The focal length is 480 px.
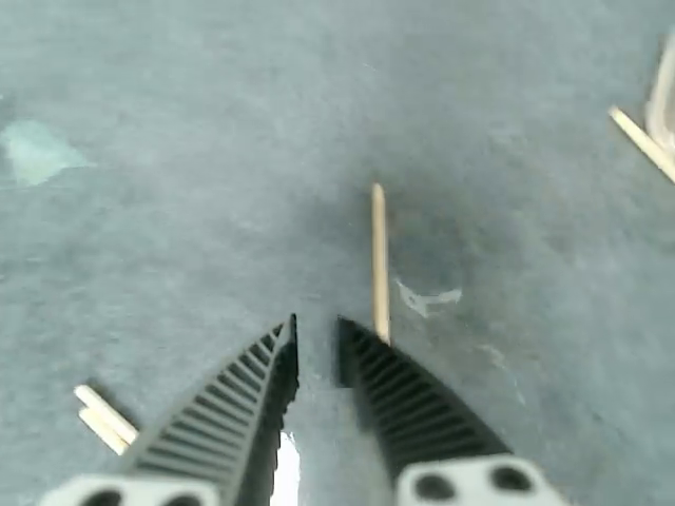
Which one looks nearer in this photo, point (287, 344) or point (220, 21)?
point (287, 344)

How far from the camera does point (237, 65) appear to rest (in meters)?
0.219

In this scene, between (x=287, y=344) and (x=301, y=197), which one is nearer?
(x=287, y=344)

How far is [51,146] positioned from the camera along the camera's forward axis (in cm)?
21.6

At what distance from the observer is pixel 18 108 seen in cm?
21.8

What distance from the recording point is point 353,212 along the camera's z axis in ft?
0.696

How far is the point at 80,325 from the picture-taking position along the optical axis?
0.683 feet

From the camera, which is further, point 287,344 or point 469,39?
point 469,39

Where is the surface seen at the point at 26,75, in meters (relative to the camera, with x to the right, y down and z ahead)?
(-0.143, -0.082, 0.219)

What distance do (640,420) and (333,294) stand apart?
14.2cm

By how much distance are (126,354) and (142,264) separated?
40 millimetres

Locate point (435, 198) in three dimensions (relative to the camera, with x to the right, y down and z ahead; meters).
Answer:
(0.044, -0.025, 0.213)

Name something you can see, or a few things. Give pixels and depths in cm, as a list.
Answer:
- grey worktop (159, 127): 21.7 cm
- loose chopstick (379, 257): 20.9 cm

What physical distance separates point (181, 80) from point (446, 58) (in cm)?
12.2

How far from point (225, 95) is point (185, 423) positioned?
6.58 inches

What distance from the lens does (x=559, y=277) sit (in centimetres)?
20.9

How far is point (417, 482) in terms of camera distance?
0.072m

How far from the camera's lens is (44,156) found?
0.706 feet
